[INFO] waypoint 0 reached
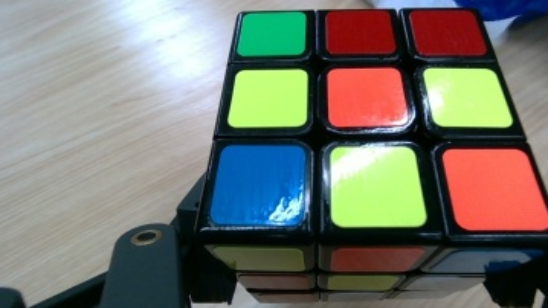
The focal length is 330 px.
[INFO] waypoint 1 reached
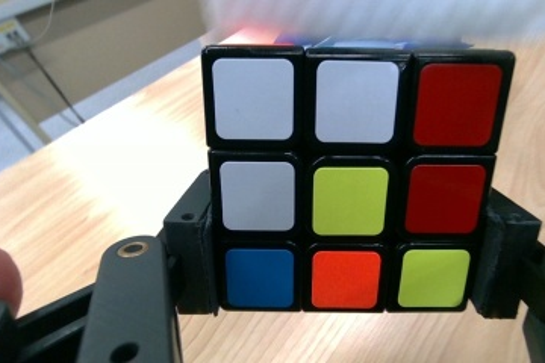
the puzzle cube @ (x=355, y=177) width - 0.064 metres
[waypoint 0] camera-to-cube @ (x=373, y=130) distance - 0.069 metres
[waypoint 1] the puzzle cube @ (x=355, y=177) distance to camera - 0.075 metres
